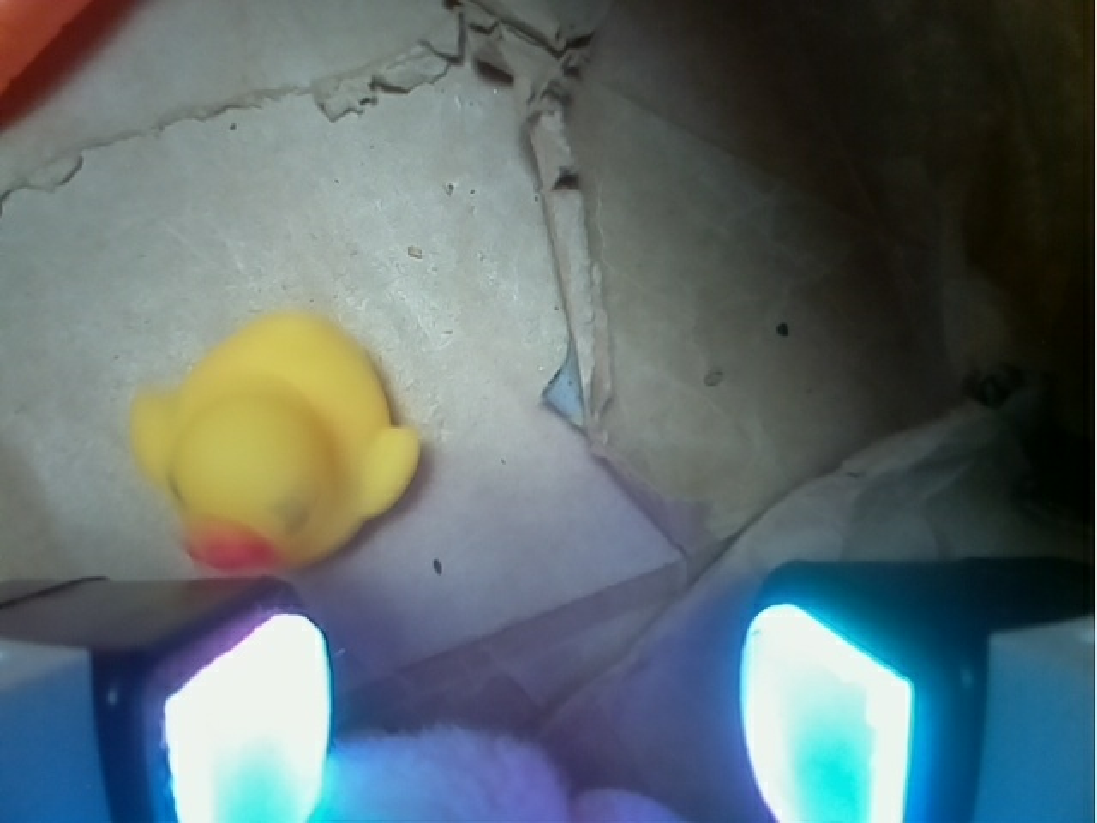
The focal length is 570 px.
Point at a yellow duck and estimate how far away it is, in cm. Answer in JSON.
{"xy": [276, 450], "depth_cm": 7.1}
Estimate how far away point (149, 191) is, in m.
0.081
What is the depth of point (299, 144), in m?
0.085
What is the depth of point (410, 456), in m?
0.083
